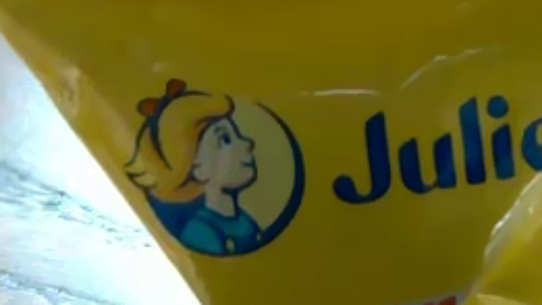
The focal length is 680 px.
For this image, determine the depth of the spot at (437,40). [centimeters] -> Close to 6.0 cm.
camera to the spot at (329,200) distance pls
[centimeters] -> Looks like 6.1 cm.
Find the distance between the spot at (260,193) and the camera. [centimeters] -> About 6.2 cm.
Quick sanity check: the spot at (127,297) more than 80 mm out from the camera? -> yes
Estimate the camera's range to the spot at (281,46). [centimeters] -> Approximately 6.3 cm.
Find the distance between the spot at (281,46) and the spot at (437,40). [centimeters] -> Somewhere around 1.4 cm.
